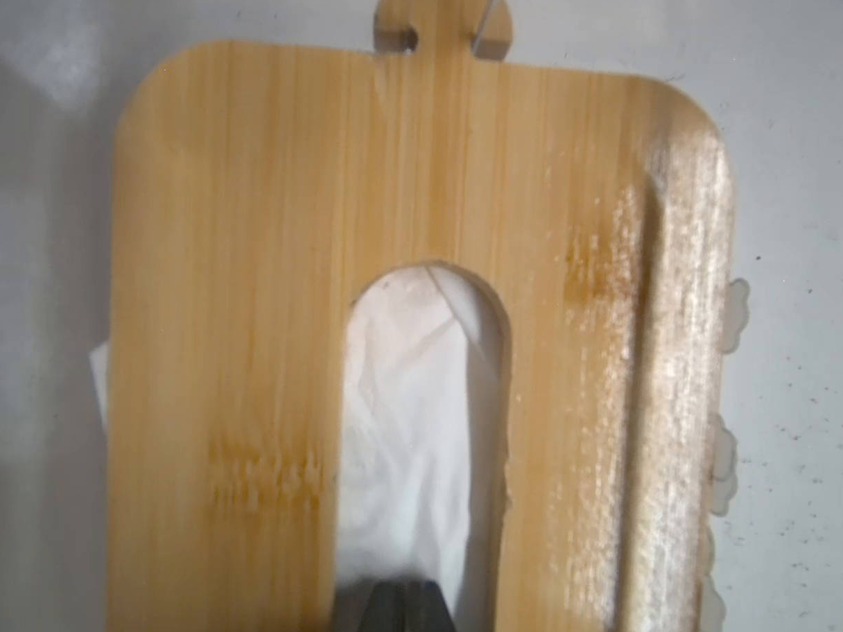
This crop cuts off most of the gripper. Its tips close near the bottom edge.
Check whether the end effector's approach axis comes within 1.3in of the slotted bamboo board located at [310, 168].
no

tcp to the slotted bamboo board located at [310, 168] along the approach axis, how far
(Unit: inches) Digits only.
1.1

